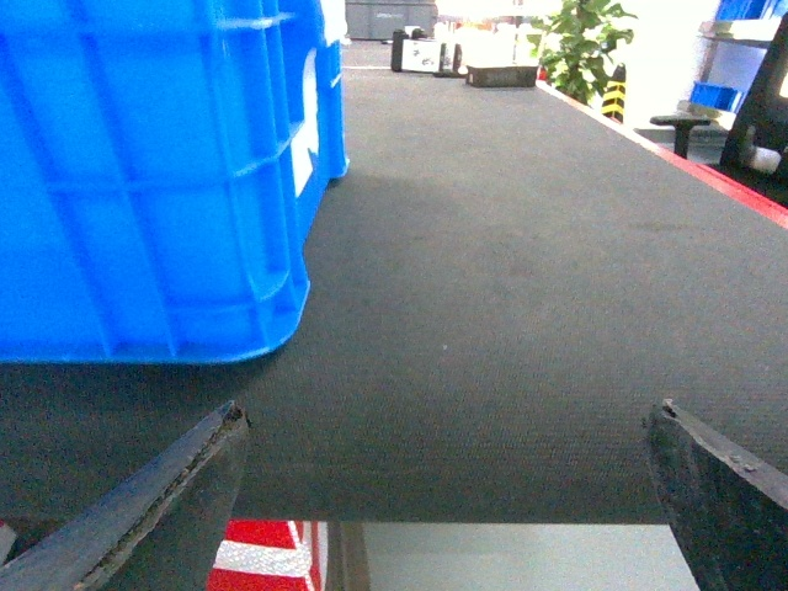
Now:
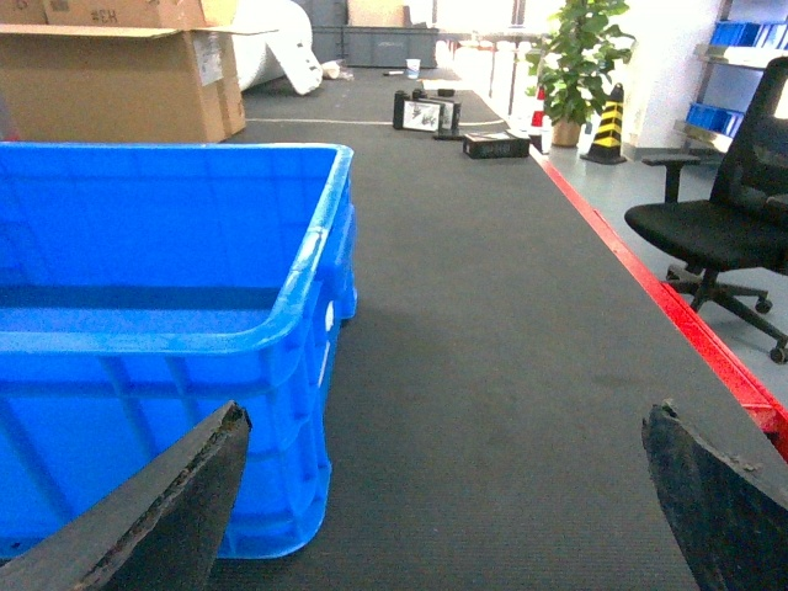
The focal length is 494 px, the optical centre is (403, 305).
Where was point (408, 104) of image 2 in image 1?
[407, 42]
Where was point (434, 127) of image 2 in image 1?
[434, 67]
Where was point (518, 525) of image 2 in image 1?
[554, 340]
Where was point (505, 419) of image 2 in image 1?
[528, 254]
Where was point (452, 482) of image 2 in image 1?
[465, 303]
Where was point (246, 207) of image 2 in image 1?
hidden
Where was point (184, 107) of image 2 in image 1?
hidden
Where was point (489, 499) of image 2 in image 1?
[513, 317]
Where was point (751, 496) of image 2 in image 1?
on the gripper
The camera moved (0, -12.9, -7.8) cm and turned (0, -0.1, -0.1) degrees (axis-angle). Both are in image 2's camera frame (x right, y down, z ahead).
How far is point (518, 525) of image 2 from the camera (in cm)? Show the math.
Same point in image 1: (554, 340)
Lens distortion: small
Corrected for the turn = (554, 340) rotated by (0, 0.1, 0.1) degrees = (555, 340)
Disparity in y = 340 - 525 = -185 px
Pixels from centre = 340 - 305 = 35 px
Depth = (focal length × move down - pixels from centre × move ahead) / disparity = (494 × (-12.9) - 35 × (-7.8)) / (-185) = (-6372.6 - (-273)) / (-185) = -6099.6 / (-185) = 33.0 cm
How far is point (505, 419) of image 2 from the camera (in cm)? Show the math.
Same point in image 1: (528, 254)
Lens distortion: small
Corrected for the turn = (528, 254) rotated by (0, 0.1, 0.1) degrees = (529, 254)
Disparity in y = 254 - 419 = -165 px
Pixels from centre = 254 - 305 = -51 px
Depth = (focal length × move down - pixels from centre × move ahead) / disparity = (494 × (-12.9) - (-51) × (-7.8)) / (-165) = (-6372.6 - 397.8) / (-165) = -6770.4 / (-165) = 41.0 cm
